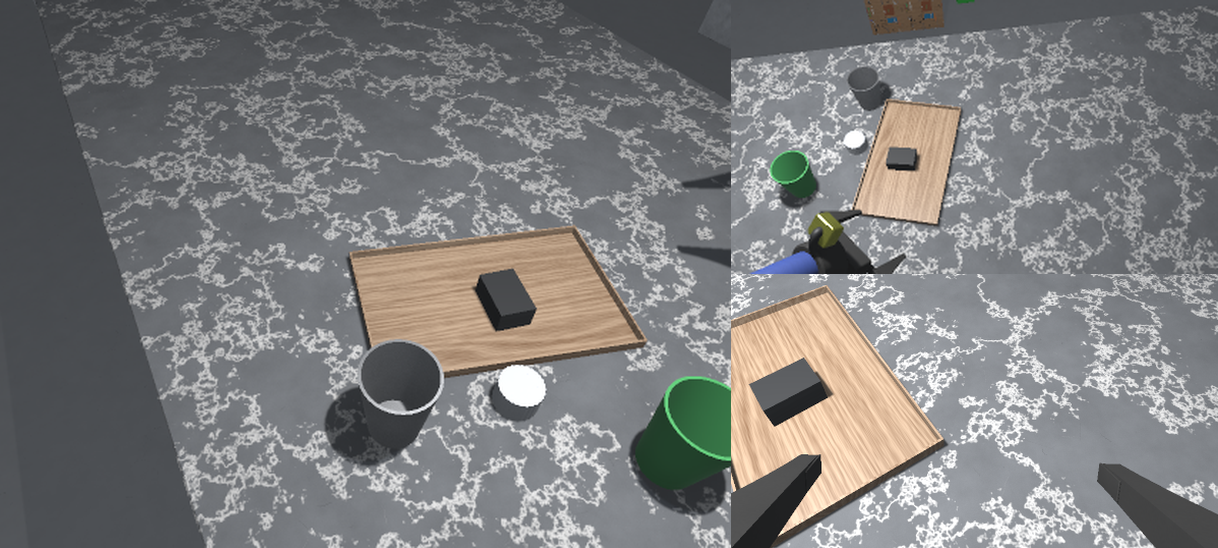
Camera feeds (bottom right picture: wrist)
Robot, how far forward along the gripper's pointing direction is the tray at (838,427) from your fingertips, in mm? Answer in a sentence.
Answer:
Counting only the direction the gripper points, the tray at (838,427) is ahead of the jaw tips by 236 millimetres.
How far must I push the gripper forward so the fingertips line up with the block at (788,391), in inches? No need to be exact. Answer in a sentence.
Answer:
Along the tool axis, the block at (788,391) sits beyond the tool tip by 9 inches.
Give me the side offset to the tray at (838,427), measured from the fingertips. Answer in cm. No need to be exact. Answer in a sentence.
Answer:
Seen from the wrist camera, the tray at (838,427) is offset from the fingertips by 12 centimetres to the left.
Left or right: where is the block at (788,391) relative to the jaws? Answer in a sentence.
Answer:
For alignment with the block at (788,391), the direction of travel is left.
